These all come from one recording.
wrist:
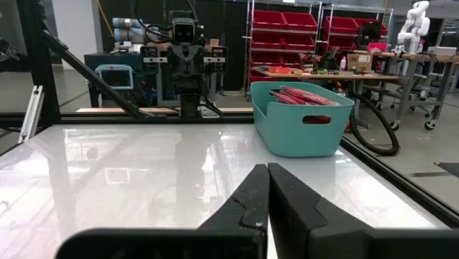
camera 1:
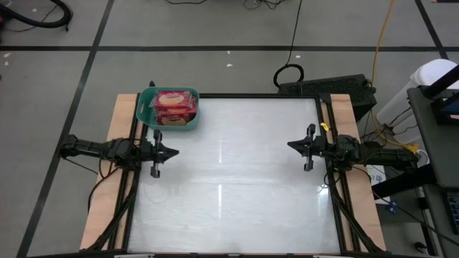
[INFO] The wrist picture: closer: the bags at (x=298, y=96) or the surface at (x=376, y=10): the bags at (x=298, y=96)
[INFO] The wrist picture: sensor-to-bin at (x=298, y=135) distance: 0.53 meters
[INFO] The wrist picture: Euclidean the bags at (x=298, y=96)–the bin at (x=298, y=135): 0.10 meters
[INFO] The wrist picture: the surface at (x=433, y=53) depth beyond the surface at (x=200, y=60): 2.46 meters
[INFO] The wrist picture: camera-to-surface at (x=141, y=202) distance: 0.40 meters
